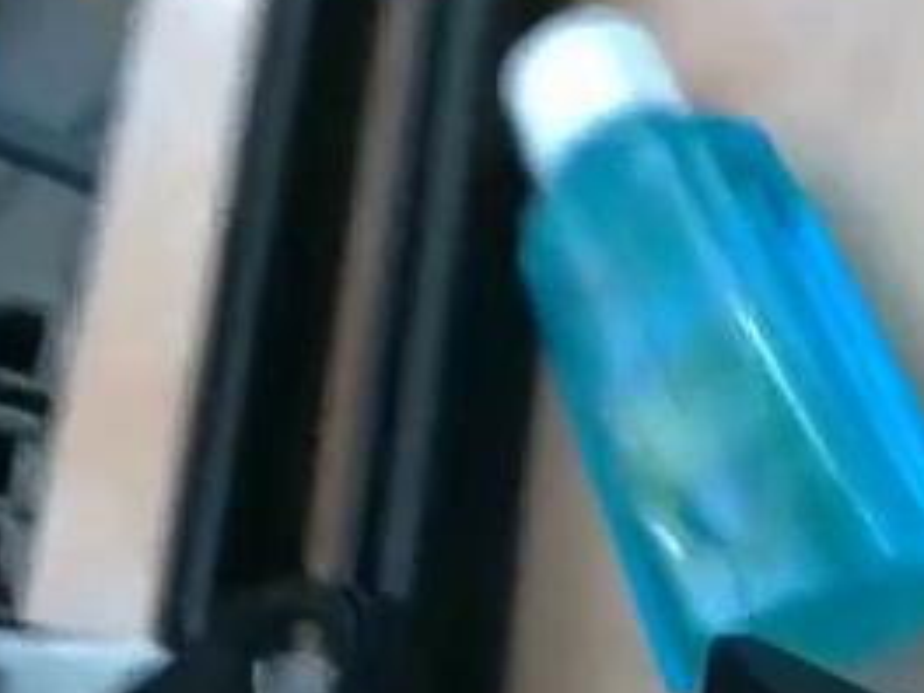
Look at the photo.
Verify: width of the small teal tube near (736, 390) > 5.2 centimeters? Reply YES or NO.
NO
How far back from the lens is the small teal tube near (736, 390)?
12.3 centimeters
